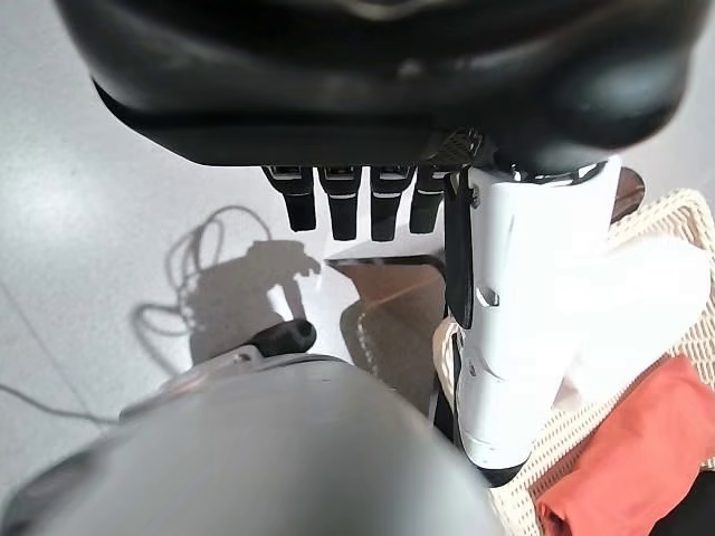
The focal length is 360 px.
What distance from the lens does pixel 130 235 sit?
57.5 centimetres

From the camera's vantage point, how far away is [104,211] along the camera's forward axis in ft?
1.866

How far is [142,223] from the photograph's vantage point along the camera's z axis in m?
0.580

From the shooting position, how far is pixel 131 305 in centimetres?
57.1

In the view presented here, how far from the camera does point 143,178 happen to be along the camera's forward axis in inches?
23.00

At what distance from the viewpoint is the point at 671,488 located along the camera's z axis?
33.5 centimetres

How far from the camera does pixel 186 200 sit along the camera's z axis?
597 millimetres
